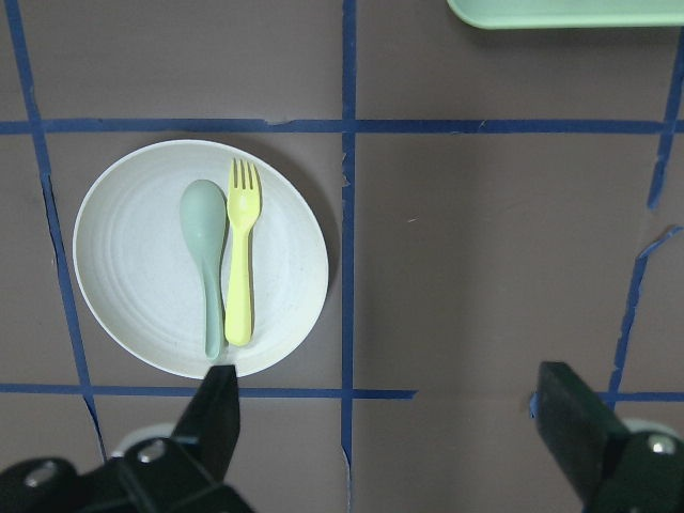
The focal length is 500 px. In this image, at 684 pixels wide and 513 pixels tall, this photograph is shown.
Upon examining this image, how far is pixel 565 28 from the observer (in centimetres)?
35.2

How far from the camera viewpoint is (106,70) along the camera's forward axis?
36.7 centimetres

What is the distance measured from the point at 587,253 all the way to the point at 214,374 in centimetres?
35.6

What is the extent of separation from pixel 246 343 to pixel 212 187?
0.439 feet

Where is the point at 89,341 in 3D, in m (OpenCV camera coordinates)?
(-0.232, 0.077, 0.443)

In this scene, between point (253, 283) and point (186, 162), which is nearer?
point (186, 162)

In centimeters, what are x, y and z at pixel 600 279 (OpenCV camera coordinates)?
(20.6, 2.0, 41.3)

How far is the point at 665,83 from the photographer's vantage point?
0.36 metres

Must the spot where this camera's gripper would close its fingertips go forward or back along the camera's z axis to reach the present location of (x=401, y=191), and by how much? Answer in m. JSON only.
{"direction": "forward", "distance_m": 0.234}

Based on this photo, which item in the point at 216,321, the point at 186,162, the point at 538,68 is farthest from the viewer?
the point at 216,321

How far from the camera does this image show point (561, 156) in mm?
381

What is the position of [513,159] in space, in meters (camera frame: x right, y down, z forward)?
(0.125, -0.073, 0.383)

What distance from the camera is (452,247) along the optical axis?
407mm

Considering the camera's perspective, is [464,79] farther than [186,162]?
No

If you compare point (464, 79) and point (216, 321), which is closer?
point (464, 79)

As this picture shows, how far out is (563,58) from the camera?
35.8cm

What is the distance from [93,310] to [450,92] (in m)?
0.33

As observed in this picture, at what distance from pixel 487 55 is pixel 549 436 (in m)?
0.30

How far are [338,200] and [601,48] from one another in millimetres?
219

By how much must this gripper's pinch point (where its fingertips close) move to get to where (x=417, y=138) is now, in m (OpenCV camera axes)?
(0.039, -0.127, 0.220)

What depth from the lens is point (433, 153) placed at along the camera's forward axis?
1.255ft

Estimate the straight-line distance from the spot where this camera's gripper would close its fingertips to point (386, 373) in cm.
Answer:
29.6

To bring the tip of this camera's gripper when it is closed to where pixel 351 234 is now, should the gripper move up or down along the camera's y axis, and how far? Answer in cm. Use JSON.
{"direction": "up", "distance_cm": 5.5}

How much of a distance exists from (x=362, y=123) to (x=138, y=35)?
173 millimetres

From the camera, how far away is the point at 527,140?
378 millimetres

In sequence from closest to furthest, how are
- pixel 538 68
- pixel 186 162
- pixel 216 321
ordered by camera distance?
1. pixel 538 68
2. pixel 186 162
3. pixel 216 321

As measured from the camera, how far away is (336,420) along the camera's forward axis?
18.28 inches
